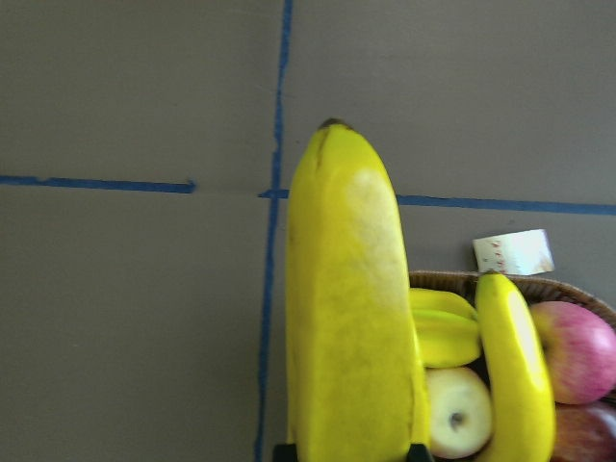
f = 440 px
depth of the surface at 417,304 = 0.393 m
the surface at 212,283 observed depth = 0.470 m
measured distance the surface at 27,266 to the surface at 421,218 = 0.431 m
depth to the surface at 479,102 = 0.466 m
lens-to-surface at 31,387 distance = 0.476 m
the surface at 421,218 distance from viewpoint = 0.458 m
